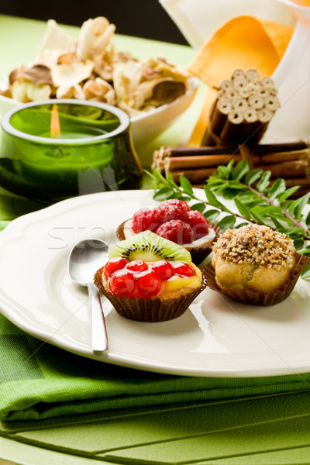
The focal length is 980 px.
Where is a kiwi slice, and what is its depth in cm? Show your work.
Position in the image: (149, 249)
Opposite edges: (109, 247), (190, 253)
Size in the image = √((190 − 109)² + (253 − 247)²) = 81 px
Physical size ≈ 3.8 cm
Distance = focal length × physical size ÷ size in the image = 980 × 3.8 ÷ 81 = 46.0 cm
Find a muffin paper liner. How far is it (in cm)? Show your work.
Position in the image: (149, 304)
Opposite edges: (97, 287), (188, 306)
Size in the image = √((188 − 97)² + (306 − 287)²) = 93 px
Physical size ≈ 4.1 cm
Distance = focal length × physical size ÷ size in the image = 980 × 4.1 ÷ 93 = 43.2 cm
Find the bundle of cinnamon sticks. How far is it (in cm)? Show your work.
Position in the image: (242, 109)
Opposite edges: (215, 145), (266, 76)
Size in the image = √((266 − 215)² + (145 − 76)²) = 86 px
Physical size ≈ 5.2 cm
Distance = focal length × physical size ÷ size in the image = 980 × 5.2 ÷ 86 = 59.3 cm
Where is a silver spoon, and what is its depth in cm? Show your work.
Position in the image: (84, 277)
Opposite edges: (84, 239), (100, 352)
Size in the image = √((100 − 84)² + (352 − 239)²) = 114 px
Physical size ≈ 5.5 cm
Distance = focal length × physical size ÷ size in the image = 980 × 5.5 ÷ 114 = 47.3 cm
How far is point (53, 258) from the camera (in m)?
0.48
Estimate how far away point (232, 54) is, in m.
0.68
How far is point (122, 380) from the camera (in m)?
0.40
